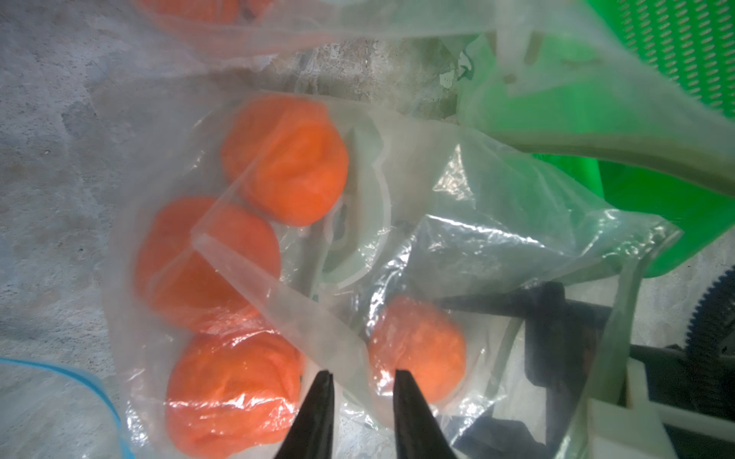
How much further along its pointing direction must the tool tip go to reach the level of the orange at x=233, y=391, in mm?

28 millimeters

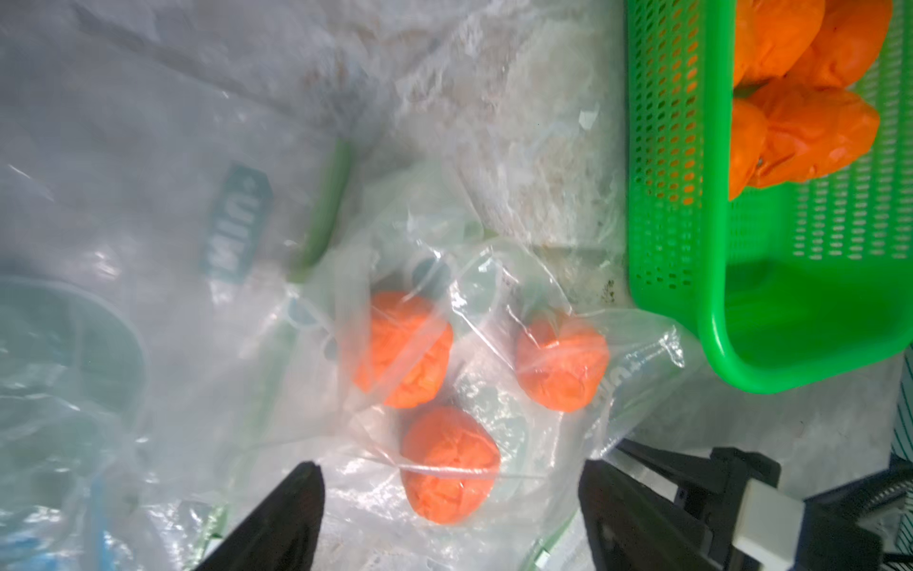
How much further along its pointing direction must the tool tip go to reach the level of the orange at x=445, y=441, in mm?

83 millimeters

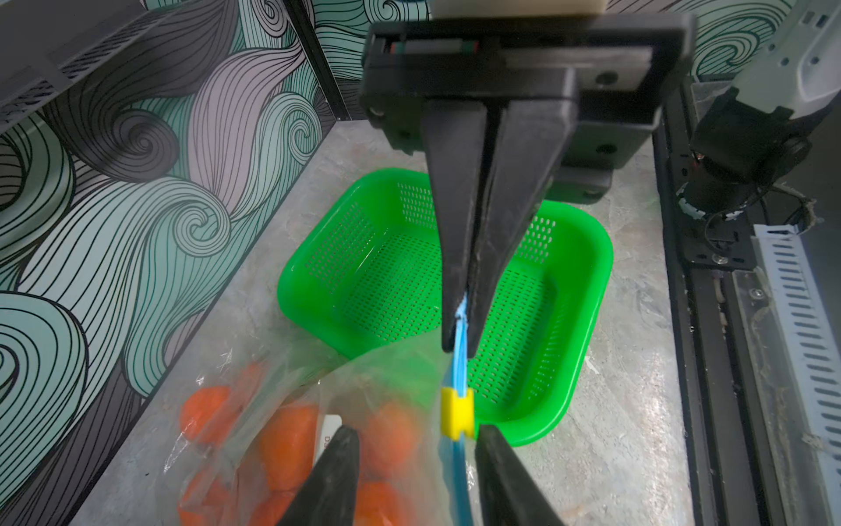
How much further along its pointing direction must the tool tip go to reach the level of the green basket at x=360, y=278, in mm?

368 millimeters

